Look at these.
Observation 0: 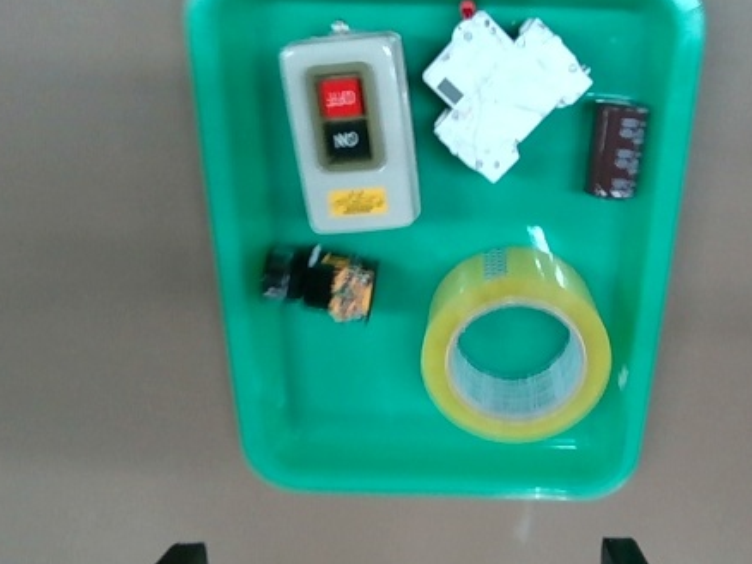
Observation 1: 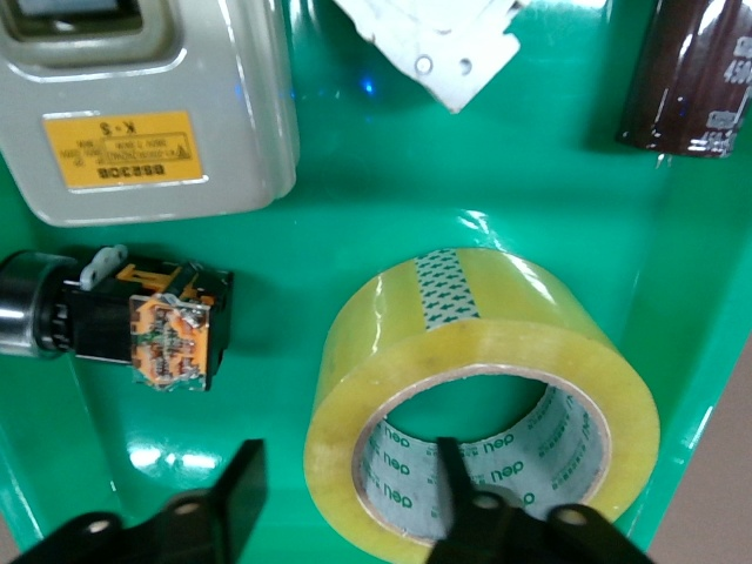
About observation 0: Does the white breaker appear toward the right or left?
right
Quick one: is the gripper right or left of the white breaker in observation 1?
right
